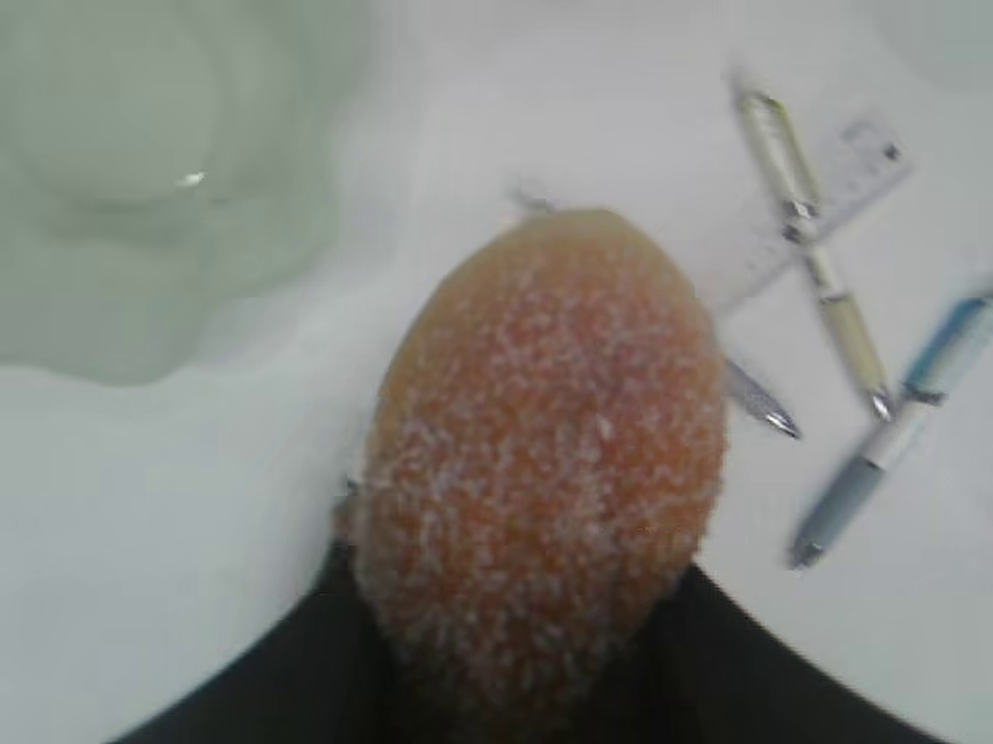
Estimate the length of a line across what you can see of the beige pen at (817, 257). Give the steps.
True size ≈ 14.2 cm
Edge pixels: (755, 88), (876, 415)
Size in the image = sqrt((876 - 755)^2 + (415 - 88)^2) = 349 px
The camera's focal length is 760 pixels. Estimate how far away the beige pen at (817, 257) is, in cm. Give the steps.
Distance from the camera = focal length * true size / size in the image = 760 * 14.2 / 349 = 30.9 cm
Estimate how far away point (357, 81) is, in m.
0.301
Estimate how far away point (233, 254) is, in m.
0.306
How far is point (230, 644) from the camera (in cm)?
32.0
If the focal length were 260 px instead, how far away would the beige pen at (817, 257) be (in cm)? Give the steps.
Distance from the camera = focal length * true size / size in the image = 260 * 14.2 / 349 = 10.6 cm
